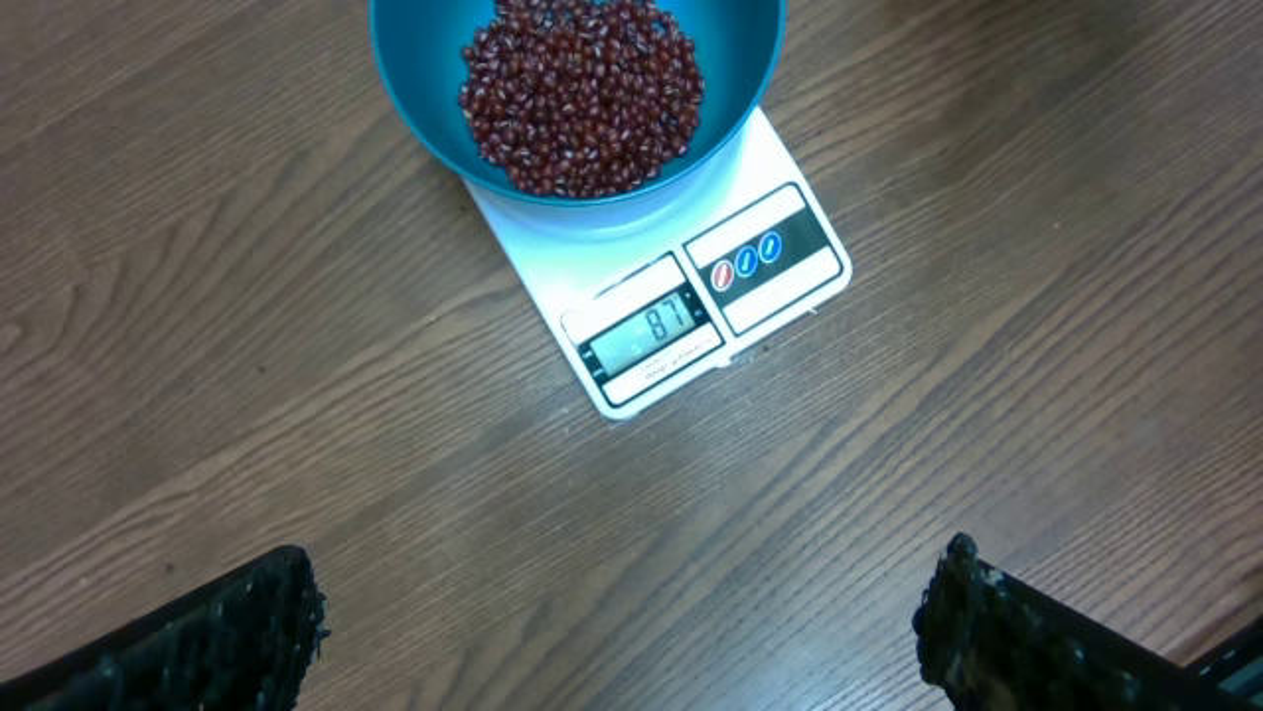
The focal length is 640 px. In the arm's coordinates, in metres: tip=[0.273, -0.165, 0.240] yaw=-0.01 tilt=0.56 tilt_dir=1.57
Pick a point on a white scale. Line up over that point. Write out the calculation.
White scale: pixel (668, 275)
Going straight down, the gripper lands at: (633, 469)
Offset right in the picture ~ 0.016 m
Offset up in the picture ~ 0.100 m
Picture right, in the arm's axes = (cos(yaw), sin(yaw)) = (cos(-0.01), sin(-0.01)) = (1.000, -0.010)
Picture up, in the arm's axes = (-sin(yaw), cos(yaw)) = (0.010, 1.000)
Move = offset right * picture right + offset up * picture up = 0.016 * (1.000, -0.010) + 0.100 * (0.010, 1.000) = (0.017, 0.100) m
Target = tip + move = (0.273, -0.165) + (0.017, 0.100) = (0.290, -0.065) m
Distance to move = sqrt(0.017**2 + 0.100**2) = 0.101 m
Lined up to begin with (within 0.02 m)? 0.101 >= 0.02, so no
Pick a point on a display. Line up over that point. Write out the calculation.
Display: pixel (660, 322)
Going straight down, the gripper lands at: (633, 469)
Offset right in the picture ~ 0.012 m
Offset up in the picture ~ 0.076 m
Picture right, in the arm's axes = (cos(yaw), sin(yaw)) = (cos(-0.01), sin(-0.01)) = (1.000, -0.010)
Picture up, in the arm's axes = (-sin(yaw), cos(yaw)) = (0.010, 1.000)
Move = offset right * picture right + offset up * picture up = 0.012 * (1.000, -0.010) + 0.076 * (0.010, 1.000) = (0.013, 0.076) m
Target = tip + move = (0.273, -0.165) + (0.013, 0.076) = (0.286, -0.089) m
Distance to move = sqrt(0.013**2 + 0.076**2) = 0.077 m
Lined up to begin with (within 0.02 m)? 0.077 >= 0.02, so no
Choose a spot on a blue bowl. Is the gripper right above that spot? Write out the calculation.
Blue bowl: pixel (423, 28)
Going straight down, the gripper lands at: (633, 469)
Offset right in the picture ~ -0.098 m
Offset up in the picture ~ 0.201 m
Picture right, in the arm's axes = (cos(yaw), sin(yaw)) = (cos(-0.01), sin(-0.01)) = (1.000, -0.010)
Picture up, in the arm's axes = (-sin(yaw), cos(yaw)) = (0.010, 1.000)
Move = offset right * picture right + offset up * picture up = -0.098 * (1.000, -0.010) + 0.201 * (0.010, 1.000) = (-0.096, 0.202) m
Target = tip + move = (0.273, -0.165) + (-0.096, 0.202) = (0.177, 0.037) m
Distance to move = sqrt((-0.096)**2 + 0.202**2) = 0.224 m
Lined up (within 0.02 m)? 0.224 >= 0.02, so no
